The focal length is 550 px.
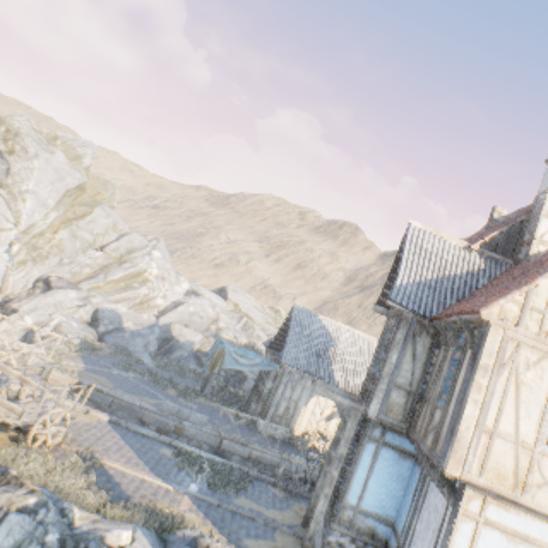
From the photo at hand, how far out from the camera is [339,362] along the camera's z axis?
3200 centimetres

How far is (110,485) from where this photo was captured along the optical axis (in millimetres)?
16833

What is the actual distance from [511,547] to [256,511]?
370 inches

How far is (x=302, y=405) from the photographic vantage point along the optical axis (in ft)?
102

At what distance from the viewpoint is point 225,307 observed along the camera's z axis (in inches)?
2200

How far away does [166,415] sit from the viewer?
26.1 m

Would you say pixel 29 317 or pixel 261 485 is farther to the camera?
pixel 29 317

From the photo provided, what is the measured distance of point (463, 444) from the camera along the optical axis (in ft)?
36.8

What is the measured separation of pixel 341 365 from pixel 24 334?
19.6m

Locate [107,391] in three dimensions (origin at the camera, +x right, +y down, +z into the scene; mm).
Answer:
(-6526, 4538, 26078)

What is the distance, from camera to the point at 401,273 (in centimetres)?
1655

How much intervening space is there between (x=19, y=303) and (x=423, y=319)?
31.1m

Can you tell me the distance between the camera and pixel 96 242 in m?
46.8

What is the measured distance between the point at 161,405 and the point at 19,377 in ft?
32.7

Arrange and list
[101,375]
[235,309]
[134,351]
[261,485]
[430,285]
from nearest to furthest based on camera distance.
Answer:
[430,285], [261,485], [101,375], [134,351], [235,309]

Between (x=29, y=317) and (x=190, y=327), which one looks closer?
(x=29, y=317)

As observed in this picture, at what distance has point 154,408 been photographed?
1035 inches

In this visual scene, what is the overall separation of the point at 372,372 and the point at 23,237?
3146 centimetres

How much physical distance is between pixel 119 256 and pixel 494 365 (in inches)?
1486

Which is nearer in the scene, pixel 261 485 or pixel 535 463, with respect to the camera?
pixel 535 463

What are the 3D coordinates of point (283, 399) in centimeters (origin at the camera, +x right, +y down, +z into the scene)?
(87, 632, 3101)

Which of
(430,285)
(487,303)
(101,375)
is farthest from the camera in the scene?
(101,375)

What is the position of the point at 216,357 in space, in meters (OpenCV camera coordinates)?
(-2.58, 4.02, 31.03)
